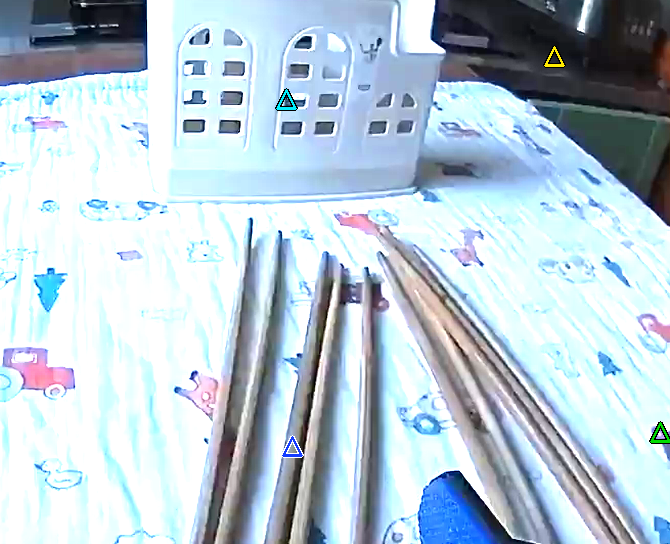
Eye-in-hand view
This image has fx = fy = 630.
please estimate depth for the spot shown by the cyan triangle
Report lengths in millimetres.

381

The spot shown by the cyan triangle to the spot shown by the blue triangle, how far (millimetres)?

218

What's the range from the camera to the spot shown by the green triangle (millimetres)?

313

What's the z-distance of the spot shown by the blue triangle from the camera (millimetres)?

256

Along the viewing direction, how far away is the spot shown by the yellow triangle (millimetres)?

1044

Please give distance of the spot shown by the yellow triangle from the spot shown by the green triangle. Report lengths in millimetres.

893

